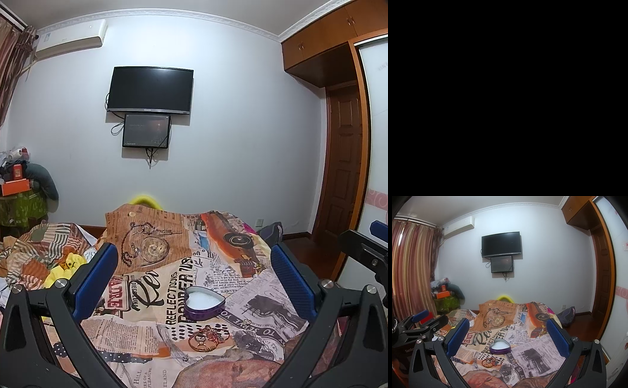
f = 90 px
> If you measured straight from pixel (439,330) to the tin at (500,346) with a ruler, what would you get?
approximately 0.79 m
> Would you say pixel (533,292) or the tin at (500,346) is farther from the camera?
pixel (533,292)
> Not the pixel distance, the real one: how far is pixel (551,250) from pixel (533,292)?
approximately 0.89 m
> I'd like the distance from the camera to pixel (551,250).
approximately 1.41 m
